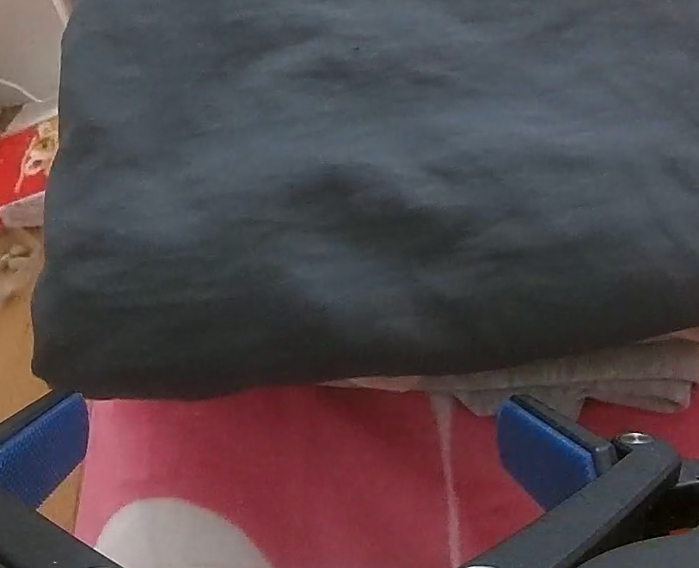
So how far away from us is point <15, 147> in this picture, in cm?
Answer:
Approx. 94.5 cm.
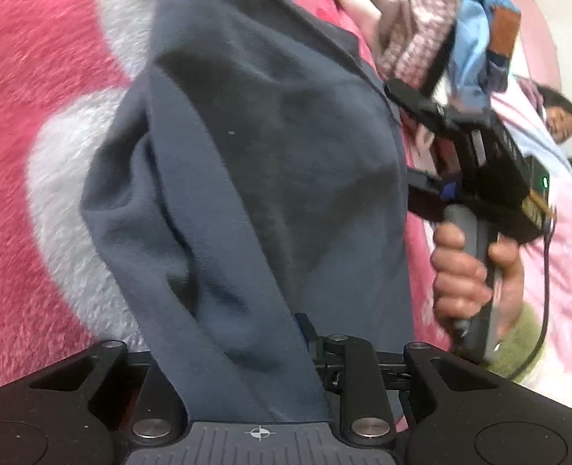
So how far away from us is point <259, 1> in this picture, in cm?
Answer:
Approx. 12.7 cm.
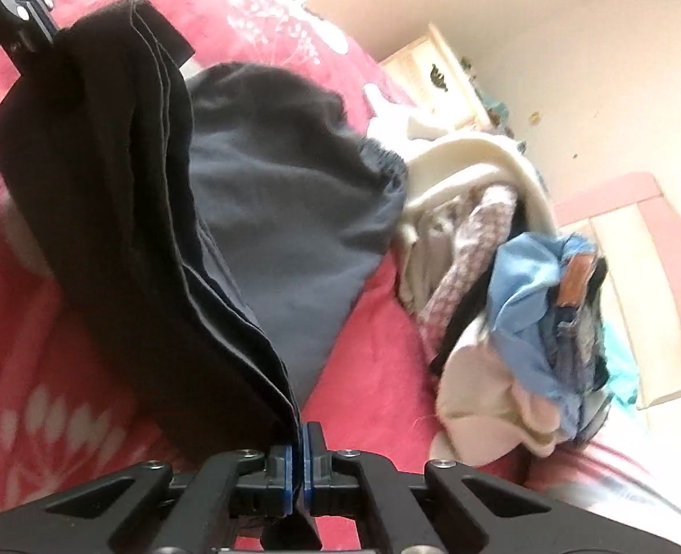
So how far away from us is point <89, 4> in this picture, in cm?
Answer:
Approx. 27.2 cm.
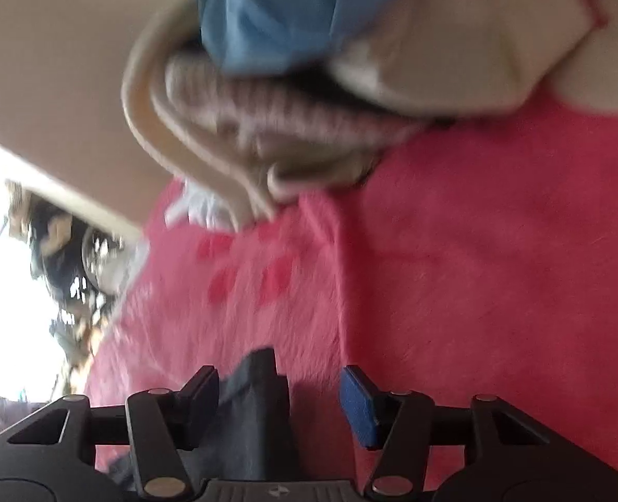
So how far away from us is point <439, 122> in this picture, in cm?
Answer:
Approx. 21.1 cm.
